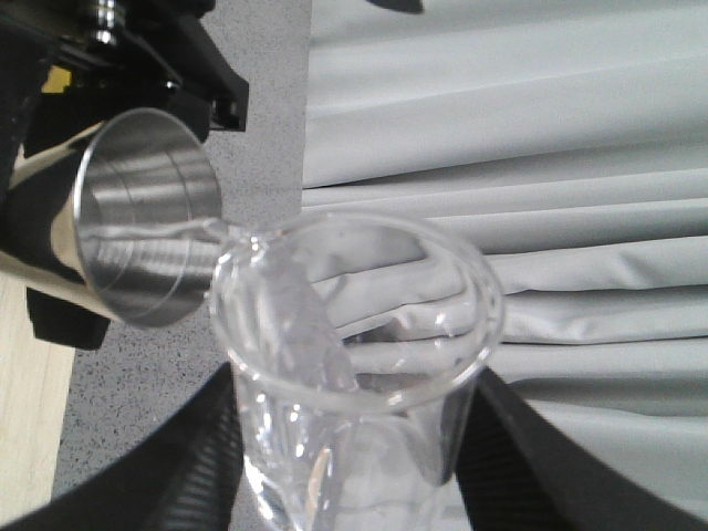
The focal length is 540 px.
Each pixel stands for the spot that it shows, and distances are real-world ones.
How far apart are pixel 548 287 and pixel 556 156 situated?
16.2 centimetres

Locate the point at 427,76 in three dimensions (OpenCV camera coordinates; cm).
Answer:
(8.4, -21.5, 66.1)

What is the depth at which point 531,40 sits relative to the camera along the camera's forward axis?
0.644 m

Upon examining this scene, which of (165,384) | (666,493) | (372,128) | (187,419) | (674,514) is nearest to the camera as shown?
(674,514)

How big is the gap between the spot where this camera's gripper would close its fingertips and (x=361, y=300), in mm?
26

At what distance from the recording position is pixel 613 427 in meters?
0.489

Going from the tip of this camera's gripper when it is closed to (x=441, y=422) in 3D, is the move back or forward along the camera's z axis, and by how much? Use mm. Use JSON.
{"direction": "back", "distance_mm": 37}

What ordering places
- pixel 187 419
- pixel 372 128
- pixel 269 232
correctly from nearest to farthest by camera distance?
1. pixel 187 419
2. pixel 269 232
3. pixel 372 128

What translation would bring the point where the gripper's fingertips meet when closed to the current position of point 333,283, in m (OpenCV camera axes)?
(-0.007, -0.025, 0.012)

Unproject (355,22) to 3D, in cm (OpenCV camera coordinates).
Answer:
(-0.3, -29.5, 69.4)

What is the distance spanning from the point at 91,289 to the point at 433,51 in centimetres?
64.3

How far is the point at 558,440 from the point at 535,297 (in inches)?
18.64

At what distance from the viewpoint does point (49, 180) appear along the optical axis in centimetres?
10.1

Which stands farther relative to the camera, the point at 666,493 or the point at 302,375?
the point at 666,493

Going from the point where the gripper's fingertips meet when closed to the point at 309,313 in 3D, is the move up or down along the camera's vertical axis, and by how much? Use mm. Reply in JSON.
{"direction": "up", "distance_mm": 19}

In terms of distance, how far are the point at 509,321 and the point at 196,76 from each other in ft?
1.410

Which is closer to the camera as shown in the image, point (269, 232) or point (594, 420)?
point (269, 232)

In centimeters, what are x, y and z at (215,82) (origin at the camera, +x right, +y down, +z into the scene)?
(-4.4, -5.3, 16.8)

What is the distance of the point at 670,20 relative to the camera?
23.68 inches

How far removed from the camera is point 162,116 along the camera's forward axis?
117 millimetres

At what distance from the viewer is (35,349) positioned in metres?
0.264

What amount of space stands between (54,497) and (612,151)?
1.882 feet

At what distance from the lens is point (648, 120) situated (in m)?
0.556

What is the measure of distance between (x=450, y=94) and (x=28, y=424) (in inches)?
20.64

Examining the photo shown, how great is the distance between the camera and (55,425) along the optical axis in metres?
0.274

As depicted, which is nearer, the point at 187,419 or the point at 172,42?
the point at 187,419

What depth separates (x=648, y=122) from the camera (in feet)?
1.826
